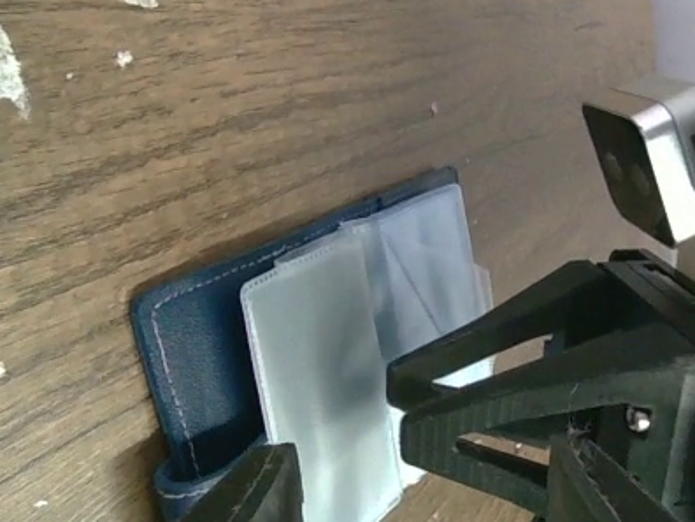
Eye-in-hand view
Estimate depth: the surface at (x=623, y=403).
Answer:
The camera is 18.2 centimeters from the surface at (x=623, y=403).
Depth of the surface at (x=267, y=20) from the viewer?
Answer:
About 20.2 centimeters from the camera.
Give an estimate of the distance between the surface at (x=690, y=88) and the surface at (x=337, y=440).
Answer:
About 14.1 centimeters, straight-line.
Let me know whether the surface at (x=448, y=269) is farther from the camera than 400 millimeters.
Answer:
no
